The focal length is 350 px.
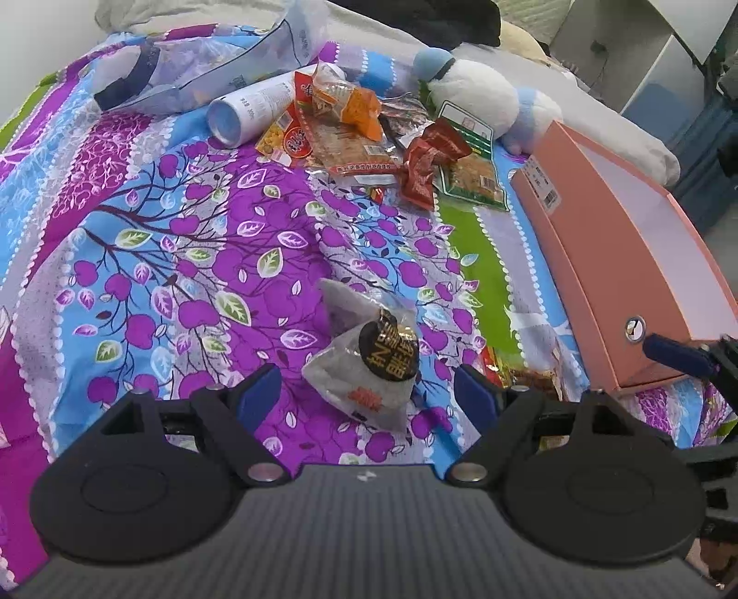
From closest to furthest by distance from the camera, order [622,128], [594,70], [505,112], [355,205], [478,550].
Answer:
[478,550], [355,205], [505,112], [622,128], [594,70]

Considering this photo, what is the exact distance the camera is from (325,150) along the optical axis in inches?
13.22

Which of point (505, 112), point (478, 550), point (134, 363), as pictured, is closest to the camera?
point (478, 550)

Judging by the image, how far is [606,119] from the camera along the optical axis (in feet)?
2.447

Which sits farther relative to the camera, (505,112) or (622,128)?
(622,128)

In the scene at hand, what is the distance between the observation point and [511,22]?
1384mm

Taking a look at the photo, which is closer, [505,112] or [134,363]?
[134,363]

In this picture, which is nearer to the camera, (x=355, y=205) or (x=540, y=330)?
(x=540, y=330)

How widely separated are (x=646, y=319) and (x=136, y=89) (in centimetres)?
55.4

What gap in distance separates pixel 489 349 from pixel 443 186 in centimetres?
19.2

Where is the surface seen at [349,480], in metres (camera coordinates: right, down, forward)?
(-0.004, 0.036, 0.058)

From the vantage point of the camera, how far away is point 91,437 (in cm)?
5.6

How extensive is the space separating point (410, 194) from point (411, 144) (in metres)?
0.062

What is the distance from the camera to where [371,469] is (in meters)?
0.062

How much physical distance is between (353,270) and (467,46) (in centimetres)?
82.2

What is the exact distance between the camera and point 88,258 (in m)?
0.174

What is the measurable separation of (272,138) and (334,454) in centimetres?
29.4

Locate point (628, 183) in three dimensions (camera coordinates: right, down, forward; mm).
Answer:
(418, -172, 421)

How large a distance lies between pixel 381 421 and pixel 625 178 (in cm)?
51.9

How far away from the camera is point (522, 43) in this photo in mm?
924

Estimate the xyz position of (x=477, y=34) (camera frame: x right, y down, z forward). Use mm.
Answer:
(294, -697, 716)

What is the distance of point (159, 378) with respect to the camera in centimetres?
17.6

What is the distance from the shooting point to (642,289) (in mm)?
230
